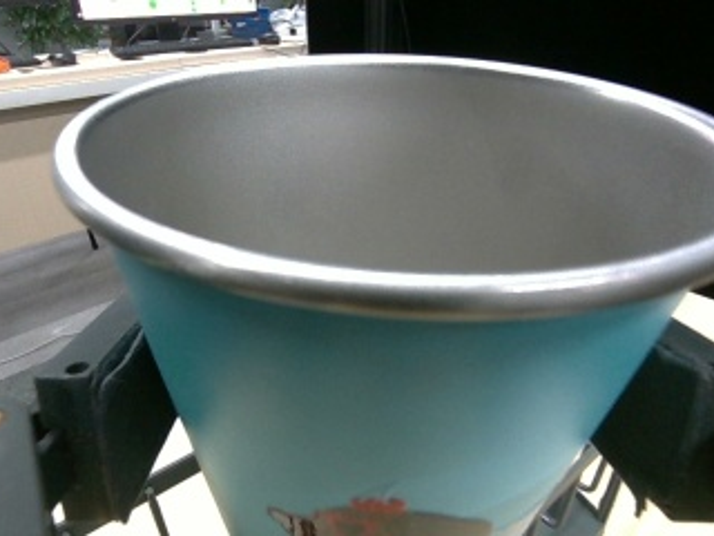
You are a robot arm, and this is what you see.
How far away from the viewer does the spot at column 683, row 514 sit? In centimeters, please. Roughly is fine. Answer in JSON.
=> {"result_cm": 7}
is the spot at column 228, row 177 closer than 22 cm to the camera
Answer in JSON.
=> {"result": true}
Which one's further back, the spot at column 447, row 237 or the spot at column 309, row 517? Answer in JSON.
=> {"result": "spot at column 447, row 237"}
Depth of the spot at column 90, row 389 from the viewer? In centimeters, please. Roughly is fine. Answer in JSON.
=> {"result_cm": 6}
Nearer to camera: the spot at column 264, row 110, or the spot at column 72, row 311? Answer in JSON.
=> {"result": "spot at column 264, row 110"}
